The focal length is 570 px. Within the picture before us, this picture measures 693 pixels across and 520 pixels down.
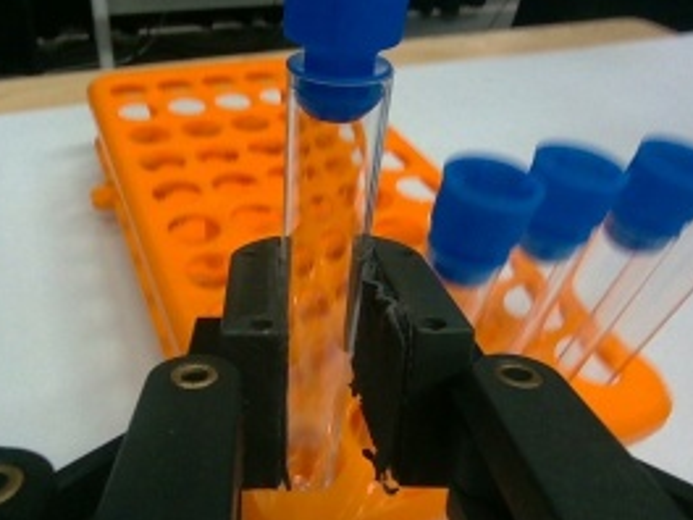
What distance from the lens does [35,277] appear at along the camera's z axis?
22.5cm

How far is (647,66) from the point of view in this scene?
0.518m

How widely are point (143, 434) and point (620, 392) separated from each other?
0.143 m

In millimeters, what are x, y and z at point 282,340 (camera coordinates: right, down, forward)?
(-9, 11, 77)

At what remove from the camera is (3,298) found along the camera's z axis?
8.40 inches

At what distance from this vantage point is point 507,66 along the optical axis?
0.478 metres

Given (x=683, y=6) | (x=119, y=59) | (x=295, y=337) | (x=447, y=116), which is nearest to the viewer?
(x=295, y=337)

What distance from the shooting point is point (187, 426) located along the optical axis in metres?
0.061

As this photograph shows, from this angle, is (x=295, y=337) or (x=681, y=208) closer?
(x=295, y=337)

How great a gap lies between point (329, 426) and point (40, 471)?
5.1cm

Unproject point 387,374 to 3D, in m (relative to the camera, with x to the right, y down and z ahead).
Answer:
(0.005, 0.016, 0.082)

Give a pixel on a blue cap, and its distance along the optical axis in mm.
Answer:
(350, 3), 59 mm

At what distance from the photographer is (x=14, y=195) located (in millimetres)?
263

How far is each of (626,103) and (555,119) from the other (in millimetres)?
74

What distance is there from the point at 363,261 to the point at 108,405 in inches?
5.65

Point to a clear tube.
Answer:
(329, 269)

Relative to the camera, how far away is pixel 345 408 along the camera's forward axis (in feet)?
0.315

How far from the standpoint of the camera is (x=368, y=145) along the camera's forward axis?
0.229ft

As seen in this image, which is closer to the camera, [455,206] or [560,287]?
[455,206]
